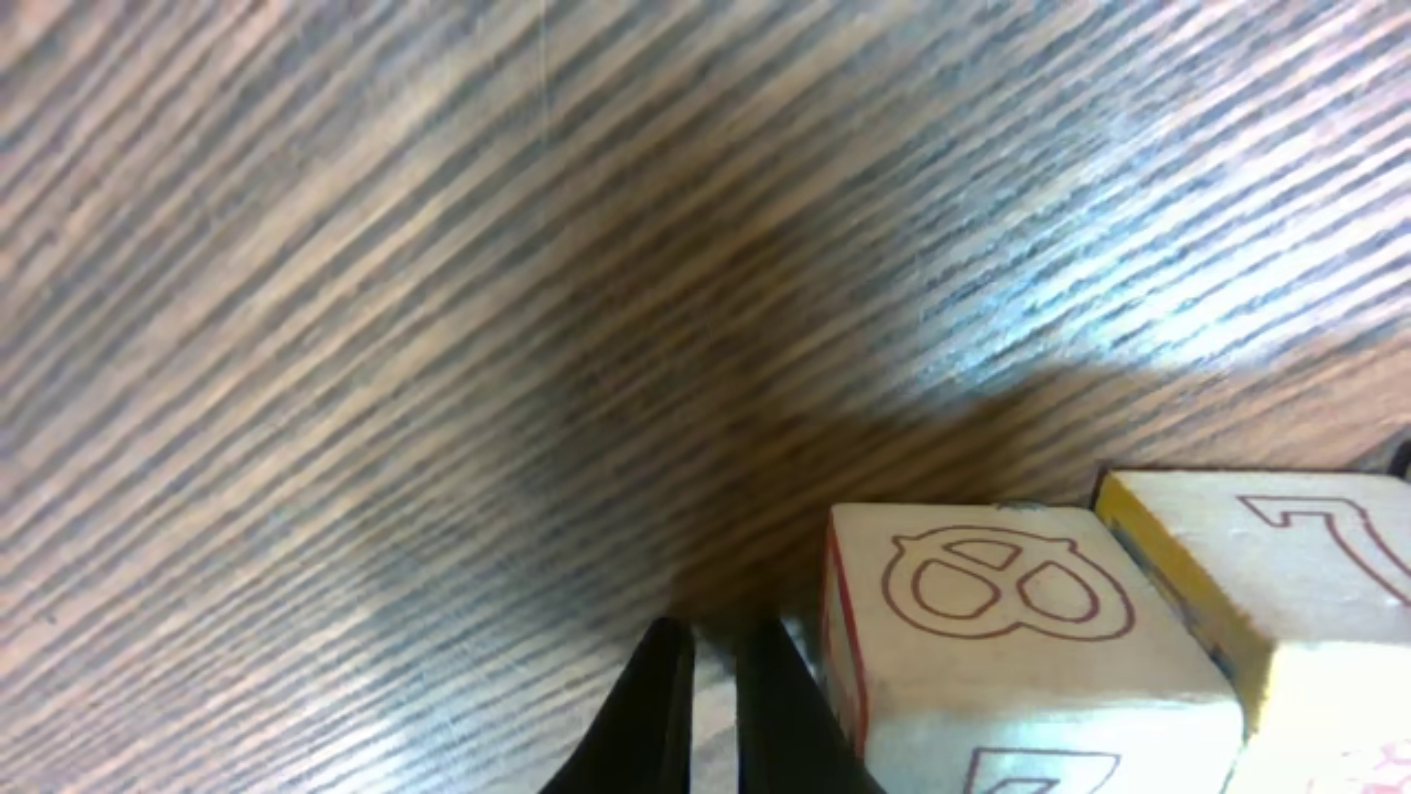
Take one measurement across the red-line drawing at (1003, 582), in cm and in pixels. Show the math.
Physical span ~ 2.3 cm
Opposite edges: (882, 580), (1118, 585)
Span in the image = sqrt((1118 - 882)**2 + (585 - 580)**2) = 236 px
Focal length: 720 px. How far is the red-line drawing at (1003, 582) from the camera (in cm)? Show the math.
Depth = focal length * physical span / span in the image = 720 * 2.3 / 236 = 7.0 cm
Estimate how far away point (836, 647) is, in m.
0.074
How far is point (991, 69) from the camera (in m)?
0.065
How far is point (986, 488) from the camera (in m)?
0.083
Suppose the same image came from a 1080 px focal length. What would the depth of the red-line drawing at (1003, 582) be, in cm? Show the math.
Depth = focal length * physical span / span in the image = 1080 * 2.3 / 236 = 10.5 cm
